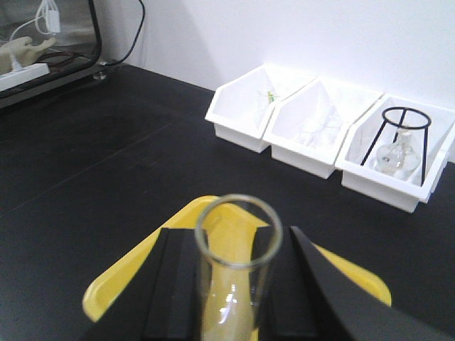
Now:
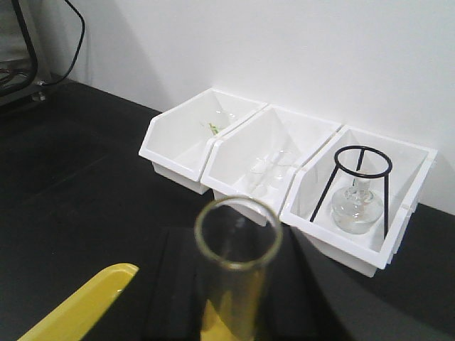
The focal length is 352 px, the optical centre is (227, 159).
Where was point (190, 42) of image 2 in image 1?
[246, 25]
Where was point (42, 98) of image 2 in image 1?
[102, 77]
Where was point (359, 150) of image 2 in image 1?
[401, 111]
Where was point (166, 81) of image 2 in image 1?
[219, 61]
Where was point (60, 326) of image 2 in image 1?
hidden
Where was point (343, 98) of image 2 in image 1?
[385, 70]
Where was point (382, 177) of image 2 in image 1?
[423, 129]
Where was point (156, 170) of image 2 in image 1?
[217, 134]
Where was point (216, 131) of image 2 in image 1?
[272, 99]
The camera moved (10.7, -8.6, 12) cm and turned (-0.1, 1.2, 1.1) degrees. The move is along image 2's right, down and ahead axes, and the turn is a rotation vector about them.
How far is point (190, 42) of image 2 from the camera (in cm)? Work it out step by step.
In image 1: (246, 25)
Lens distortion: small
With the camera's turn undone = (246, 25) rotated by (0.1, -1.2, -1.1) degrees = (236, 24)
Parallax in x = 236 − 190 = 46 px
Pixels from centre = 236 − 227 = 9 px
Depth = (focal length × move right − pixels from centre × move ahead) / parallax = (352 × 10.7 − 9 × 12) / 46 = (3766.4 − 108) / 46 = 3658.4 / 46 = 79.5 cm
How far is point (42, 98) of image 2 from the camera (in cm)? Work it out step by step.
In image 1: (102, 77)
Lens distortion: small
With the camera's turn undone = (102, 77) rotated by (0.1, -1.2, -1.1) degrees = (92, 78)
Parallax in x = 92 − 42 = 50 px
Pixels from centre = 92 − 227 = -135 px
Depth = (focal length × move right − pixels from centre × move ahead) / parallax = (352 × 10.7 − (-135) × 12) / 50 = (3766.4 − (-1620)) / 50 = 5386.4 / 50 = 107.7 cm
